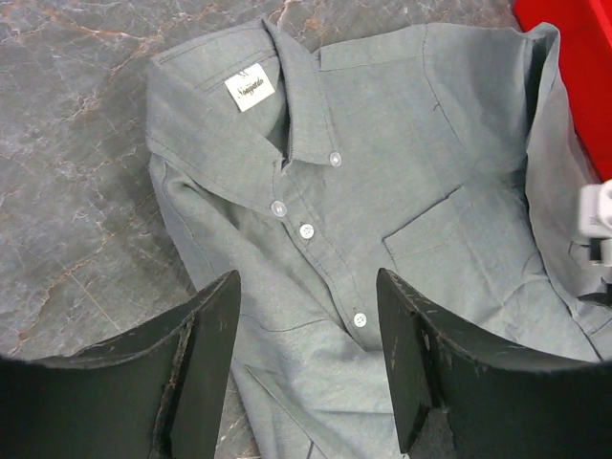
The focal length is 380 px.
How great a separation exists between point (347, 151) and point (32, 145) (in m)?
0.23

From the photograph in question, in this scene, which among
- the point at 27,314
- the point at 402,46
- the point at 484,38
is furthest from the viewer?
the point at 484,38

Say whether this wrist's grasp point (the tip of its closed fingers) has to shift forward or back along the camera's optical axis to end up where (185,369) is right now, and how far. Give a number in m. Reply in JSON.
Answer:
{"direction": "back", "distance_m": 0.064}

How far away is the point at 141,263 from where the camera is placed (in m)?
0.26

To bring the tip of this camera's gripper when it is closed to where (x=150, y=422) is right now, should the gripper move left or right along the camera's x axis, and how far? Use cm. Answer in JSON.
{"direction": "left", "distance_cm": 2.8}

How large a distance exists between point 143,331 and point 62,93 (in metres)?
0.24

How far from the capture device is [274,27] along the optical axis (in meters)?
0.29

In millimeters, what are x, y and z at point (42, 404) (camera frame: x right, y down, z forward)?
(-33, 21, 46)

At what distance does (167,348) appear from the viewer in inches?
3.01

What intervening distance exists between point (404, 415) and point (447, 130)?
1.058 feet

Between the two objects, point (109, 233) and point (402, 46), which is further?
point (402, 46)

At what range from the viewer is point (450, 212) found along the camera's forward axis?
36.1 cm

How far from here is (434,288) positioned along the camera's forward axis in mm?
347

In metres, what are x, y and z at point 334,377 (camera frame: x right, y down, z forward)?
(0.016, 0.106, 0.271)

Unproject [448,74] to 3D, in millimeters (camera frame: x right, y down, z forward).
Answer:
(138, -158, 376)

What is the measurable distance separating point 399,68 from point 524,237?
8.65 inches

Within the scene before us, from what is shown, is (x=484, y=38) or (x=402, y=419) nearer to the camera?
(x=402, y=419)

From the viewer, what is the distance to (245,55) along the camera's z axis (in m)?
0.26

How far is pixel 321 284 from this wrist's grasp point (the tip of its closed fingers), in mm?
160

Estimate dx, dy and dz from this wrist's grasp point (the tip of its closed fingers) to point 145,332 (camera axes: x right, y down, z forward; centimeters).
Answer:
(-3.7, 0.5, -6.3)

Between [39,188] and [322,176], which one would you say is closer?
[39,188]

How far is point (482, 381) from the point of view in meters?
0.06

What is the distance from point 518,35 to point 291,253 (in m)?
0.32

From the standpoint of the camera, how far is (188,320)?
0.306ft

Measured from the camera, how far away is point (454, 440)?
72 mm

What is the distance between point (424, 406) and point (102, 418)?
0.07 m

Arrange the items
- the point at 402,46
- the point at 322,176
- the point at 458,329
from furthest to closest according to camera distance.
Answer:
the point at 402,46 → the point at 322,176 → the point at 458,329
